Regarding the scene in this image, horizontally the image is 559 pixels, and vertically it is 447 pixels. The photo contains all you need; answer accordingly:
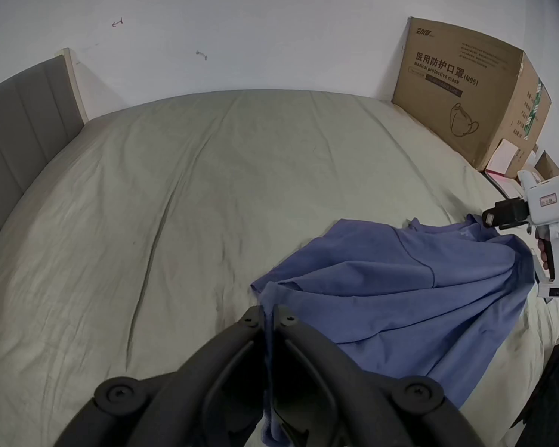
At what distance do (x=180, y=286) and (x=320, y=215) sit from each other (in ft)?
0.689

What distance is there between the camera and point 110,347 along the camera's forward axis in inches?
6.13

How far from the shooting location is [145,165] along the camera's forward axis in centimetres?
36.7

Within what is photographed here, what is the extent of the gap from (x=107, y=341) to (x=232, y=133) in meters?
0.470

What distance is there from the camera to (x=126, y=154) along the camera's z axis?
0.400m

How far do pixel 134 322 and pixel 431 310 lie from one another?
0.353m

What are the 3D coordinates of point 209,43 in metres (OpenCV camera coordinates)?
(-0.260, -0.693, 0.593)

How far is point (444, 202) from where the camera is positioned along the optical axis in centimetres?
36.1

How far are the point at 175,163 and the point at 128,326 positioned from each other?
0.309m

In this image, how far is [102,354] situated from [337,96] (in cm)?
103.6

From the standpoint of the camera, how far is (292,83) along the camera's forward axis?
0.792 m

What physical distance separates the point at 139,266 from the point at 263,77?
854mm

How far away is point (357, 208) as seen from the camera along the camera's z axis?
323 mm

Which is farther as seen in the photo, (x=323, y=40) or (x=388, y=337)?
(x=323, y=40)

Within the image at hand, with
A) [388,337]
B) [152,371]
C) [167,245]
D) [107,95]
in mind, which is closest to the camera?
[152,371]

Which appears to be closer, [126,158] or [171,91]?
[126,158]

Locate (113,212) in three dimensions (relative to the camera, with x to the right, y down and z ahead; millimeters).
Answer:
(-275, -18, 281)

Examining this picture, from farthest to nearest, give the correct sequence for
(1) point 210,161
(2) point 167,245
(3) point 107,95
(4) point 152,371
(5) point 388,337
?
(3) point 107,95 → (1) point 210,161 → (2) point 167,245 → (5) point 388,337 → (4) point 152,371

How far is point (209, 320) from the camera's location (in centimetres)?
19.7

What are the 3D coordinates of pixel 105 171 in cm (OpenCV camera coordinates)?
(-37.9, -11.3, 35.3)

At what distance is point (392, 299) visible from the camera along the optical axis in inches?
8.60

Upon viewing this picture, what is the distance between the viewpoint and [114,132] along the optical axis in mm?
493

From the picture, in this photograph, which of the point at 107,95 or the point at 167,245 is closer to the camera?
the point at 167,245
